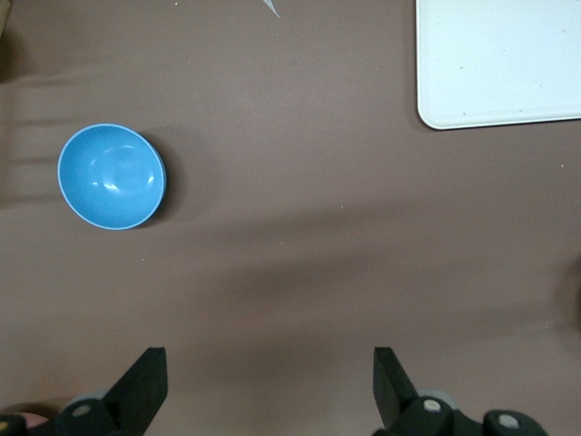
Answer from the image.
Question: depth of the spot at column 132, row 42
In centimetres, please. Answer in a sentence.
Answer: In camera coordinates, the spot at column 132, row 42 has a depth of 46.0 cm.

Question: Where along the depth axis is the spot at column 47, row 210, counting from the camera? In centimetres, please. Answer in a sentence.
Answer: The photo places the spot at column 47, row 210 at a depth of 50.1 cm.

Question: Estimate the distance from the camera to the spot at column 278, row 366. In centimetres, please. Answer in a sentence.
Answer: Relative to the camera, the spot at column 278, row 366 sits at a depth of 55.2 cm.

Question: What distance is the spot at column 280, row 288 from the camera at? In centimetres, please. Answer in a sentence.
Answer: Along the camera's viewing axis, the spot at column 280, row 288 is 52.7 cm out.

